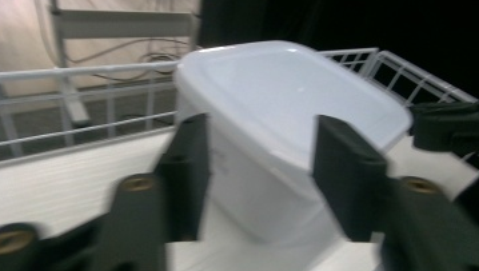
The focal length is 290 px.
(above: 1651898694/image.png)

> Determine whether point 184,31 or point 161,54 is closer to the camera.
Point 184,31
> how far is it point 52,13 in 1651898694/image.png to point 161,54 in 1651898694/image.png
~0.84 m
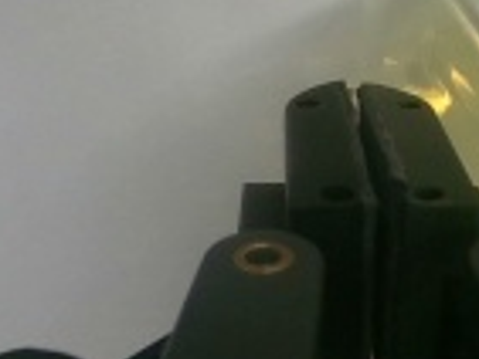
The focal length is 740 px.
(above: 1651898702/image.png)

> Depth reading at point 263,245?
~0.08 m
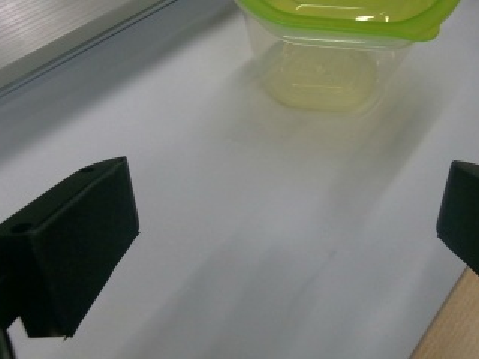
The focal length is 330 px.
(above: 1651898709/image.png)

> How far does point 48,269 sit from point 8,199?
~0.12 m
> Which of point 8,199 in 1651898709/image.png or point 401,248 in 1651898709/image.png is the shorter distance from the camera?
Point 401,248 in 1651898709/image.png
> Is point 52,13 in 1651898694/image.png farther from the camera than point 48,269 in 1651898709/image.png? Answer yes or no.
Yes
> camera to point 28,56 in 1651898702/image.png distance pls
~0.12 m
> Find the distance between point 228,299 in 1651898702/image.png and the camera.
~0.07 m
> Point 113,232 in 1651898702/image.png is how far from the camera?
~0.11 m
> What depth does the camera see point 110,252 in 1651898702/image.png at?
~0.11 m
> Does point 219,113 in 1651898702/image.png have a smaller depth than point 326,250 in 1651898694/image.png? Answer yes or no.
Yes
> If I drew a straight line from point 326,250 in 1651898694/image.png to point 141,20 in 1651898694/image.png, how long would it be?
~1.56 m
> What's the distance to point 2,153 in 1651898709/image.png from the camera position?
~0.17 m
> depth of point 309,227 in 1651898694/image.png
~0.41 m
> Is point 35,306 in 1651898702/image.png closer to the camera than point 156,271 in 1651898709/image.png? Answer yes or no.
Yes
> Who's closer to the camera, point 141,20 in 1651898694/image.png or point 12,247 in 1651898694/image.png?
Point 12,247 in 1651898694/image.png
